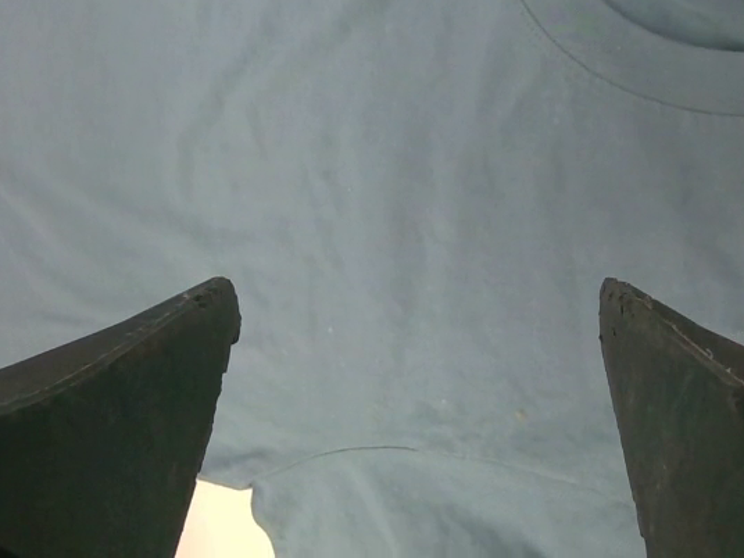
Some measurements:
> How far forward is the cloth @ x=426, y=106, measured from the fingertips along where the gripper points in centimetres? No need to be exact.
About 12cm.
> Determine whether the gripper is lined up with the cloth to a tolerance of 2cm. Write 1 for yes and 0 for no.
0
